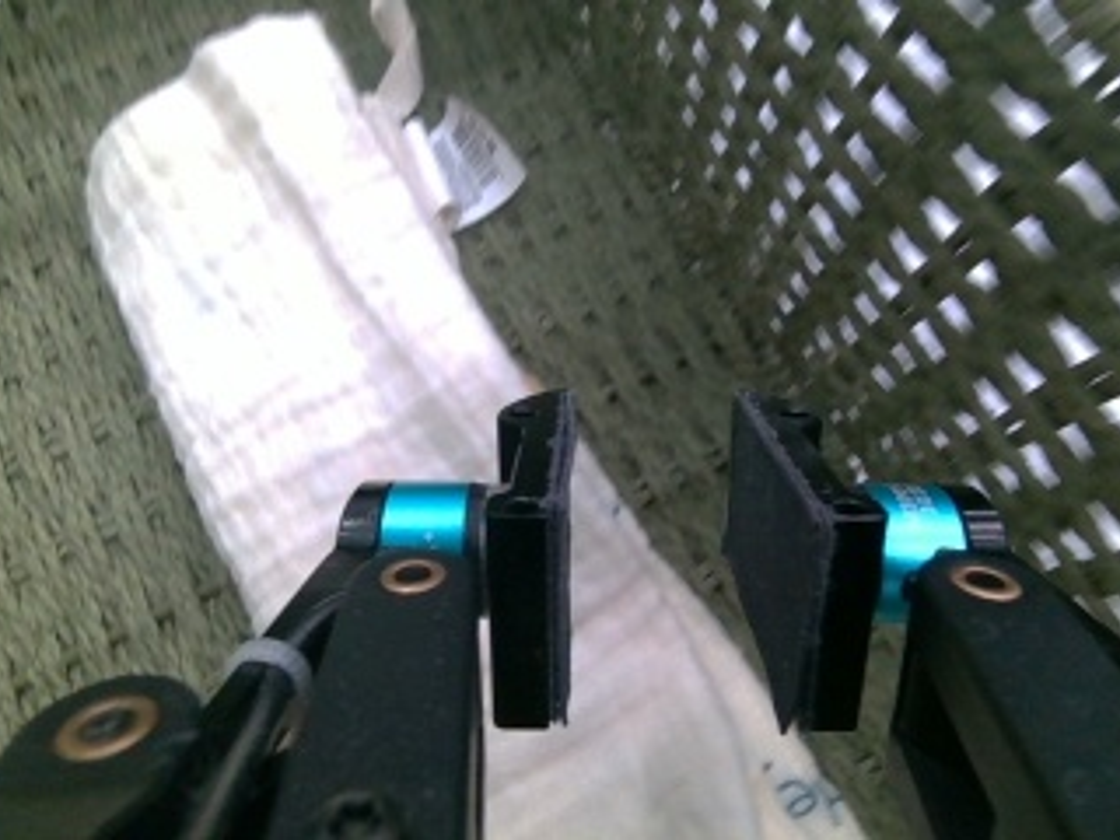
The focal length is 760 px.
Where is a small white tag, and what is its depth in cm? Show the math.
Location: (481, 166)
Opposite edges: (442, 167), (510, 148)
Span in the image = sqrt((510 - 442)^2 + (167 - 148)^2) = 71 px
Physical span: about 1.9 cm
Depth = focal length * physical span / span in the image = 760 * 1.9 / 71 = 20.3 cm
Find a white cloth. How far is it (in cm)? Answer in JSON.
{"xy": [334, 372], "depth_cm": 18.4}
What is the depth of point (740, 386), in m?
0.19
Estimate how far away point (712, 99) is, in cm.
16.3
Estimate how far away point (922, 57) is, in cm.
10.7
